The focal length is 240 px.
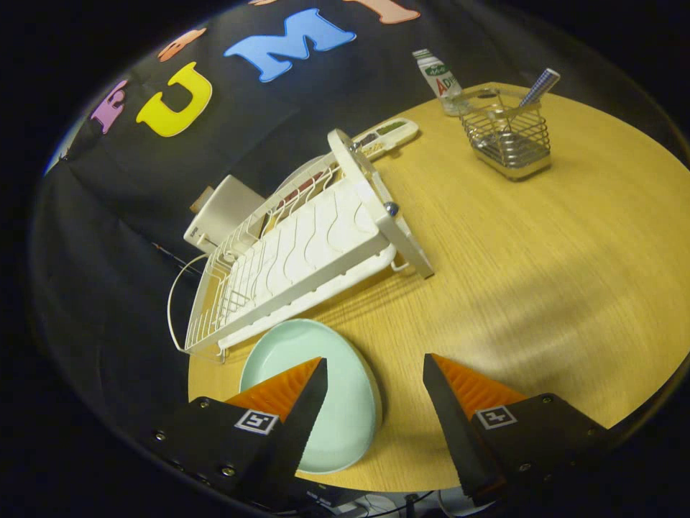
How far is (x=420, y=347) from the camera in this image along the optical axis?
0.163 m

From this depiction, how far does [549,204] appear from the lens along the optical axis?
15.1cm

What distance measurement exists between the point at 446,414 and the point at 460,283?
123 mm

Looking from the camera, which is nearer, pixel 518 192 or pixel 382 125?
pixel 518 192

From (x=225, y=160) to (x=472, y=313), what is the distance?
2.818ft

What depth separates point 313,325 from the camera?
22.0 centimetres

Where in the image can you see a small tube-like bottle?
[440,77]

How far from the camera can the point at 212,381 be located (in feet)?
1.150

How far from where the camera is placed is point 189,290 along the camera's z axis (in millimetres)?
914

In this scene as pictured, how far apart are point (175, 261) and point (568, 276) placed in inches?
50.53

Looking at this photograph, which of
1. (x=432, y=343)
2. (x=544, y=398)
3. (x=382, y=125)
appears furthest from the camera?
(x=382, y=125)

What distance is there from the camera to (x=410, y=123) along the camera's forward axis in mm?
403

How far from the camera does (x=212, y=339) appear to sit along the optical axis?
276 millimetres

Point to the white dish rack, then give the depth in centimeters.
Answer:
[305,252], 34.5 centimeters

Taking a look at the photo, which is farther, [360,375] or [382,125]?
[382,125]

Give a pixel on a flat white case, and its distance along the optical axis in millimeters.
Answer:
[387, 135], 415 millimeters

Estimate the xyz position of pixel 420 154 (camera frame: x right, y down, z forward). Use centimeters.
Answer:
(12.1, -20.4, 34.5)

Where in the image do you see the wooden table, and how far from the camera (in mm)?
[556, 273], 120 mm

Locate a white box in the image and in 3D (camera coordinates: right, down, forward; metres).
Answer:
(225, 208), at (-0.266, -0.126, 0.462)

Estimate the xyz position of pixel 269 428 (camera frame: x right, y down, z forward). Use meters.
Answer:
(-0.030, 0.067, 0.059)

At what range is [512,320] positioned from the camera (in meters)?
0.127

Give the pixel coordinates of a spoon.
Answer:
[540,86]

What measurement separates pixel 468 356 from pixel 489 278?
71 mm
